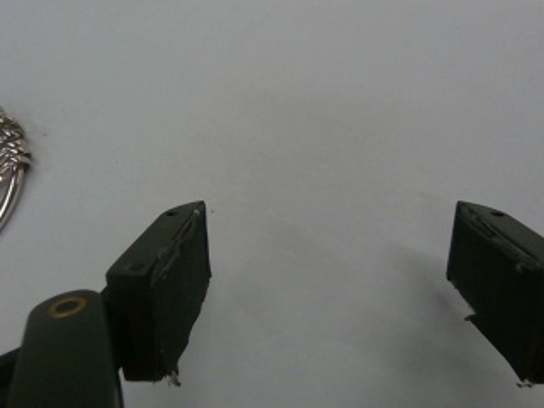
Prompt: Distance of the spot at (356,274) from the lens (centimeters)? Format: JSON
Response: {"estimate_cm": 11.4}

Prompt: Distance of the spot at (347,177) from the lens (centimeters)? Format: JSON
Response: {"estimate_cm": 13.1}

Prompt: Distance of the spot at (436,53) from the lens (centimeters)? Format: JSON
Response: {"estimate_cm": 15.7}

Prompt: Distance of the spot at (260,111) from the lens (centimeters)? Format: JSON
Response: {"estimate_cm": 14.9}

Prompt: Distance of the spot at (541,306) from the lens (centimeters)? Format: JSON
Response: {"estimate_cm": 6.1}

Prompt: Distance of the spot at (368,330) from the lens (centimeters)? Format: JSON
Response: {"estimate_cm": 10.6}

